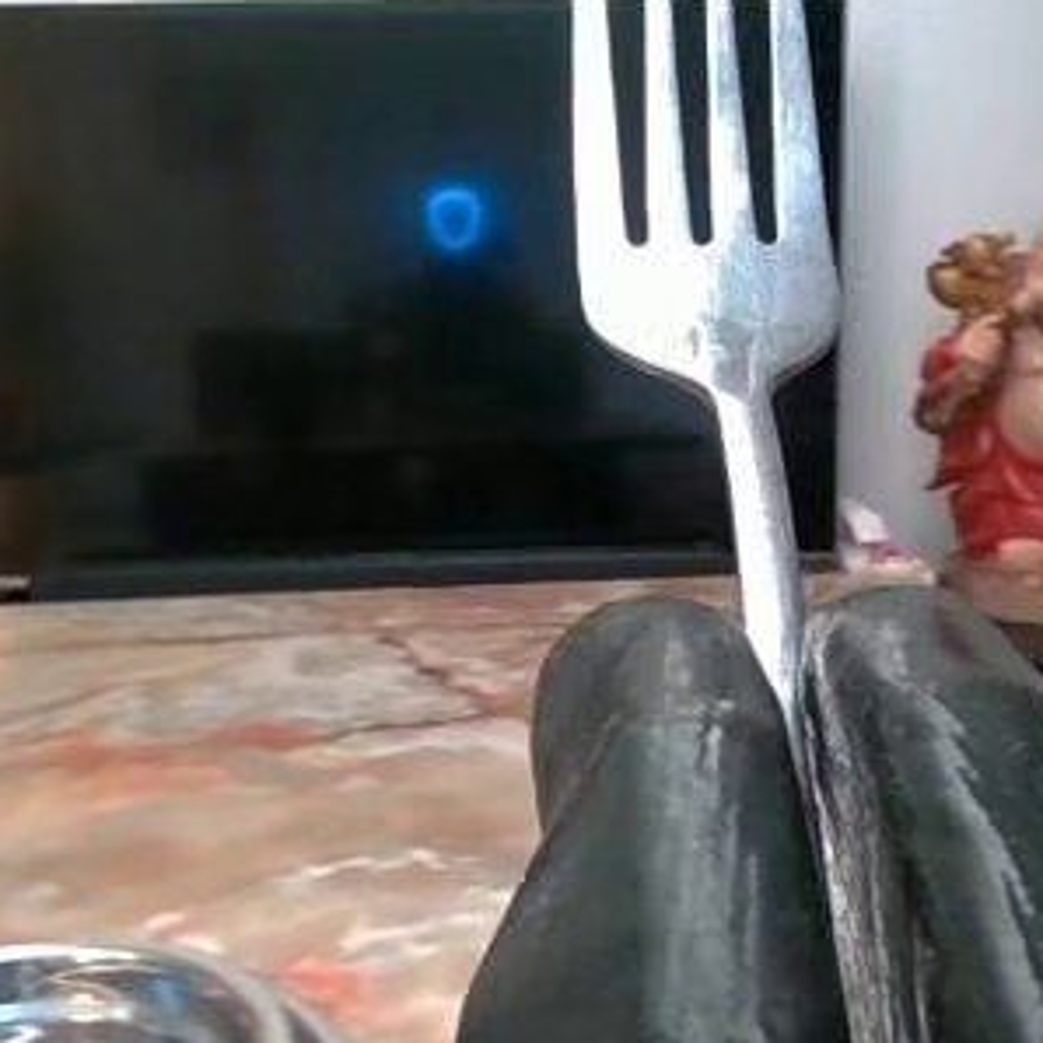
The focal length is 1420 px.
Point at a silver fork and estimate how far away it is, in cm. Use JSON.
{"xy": [726, 313], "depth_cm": 11.6}
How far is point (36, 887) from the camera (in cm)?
53.6
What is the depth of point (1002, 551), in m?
1.588
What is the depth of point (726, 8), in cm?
12.3
